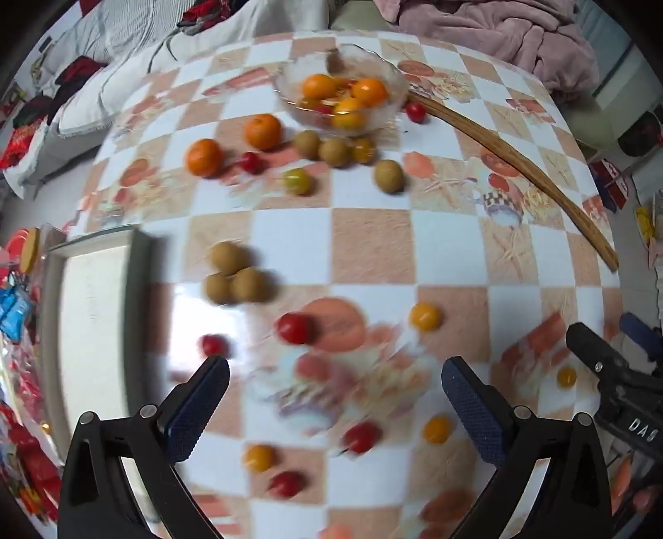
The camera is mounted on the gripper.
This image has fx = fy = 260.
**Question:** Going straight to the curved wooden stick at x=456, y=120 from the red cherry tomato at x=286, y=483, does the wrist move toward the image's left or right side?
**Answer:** Right

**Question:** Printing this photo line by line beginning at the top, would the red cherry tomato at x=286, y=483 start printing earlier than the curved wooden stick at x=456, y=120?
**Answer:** No

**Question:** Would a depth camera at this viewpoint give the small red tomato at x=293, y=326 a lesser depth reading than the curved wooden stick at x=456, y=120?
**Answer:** Yes

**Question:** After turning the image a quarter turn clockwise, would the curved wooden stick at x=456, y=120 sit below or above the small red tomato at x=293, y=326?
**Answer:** Below

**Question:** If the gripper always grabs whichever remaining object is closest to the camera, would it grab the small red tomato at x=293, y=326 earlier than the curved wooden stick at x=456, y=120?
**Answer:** Yes

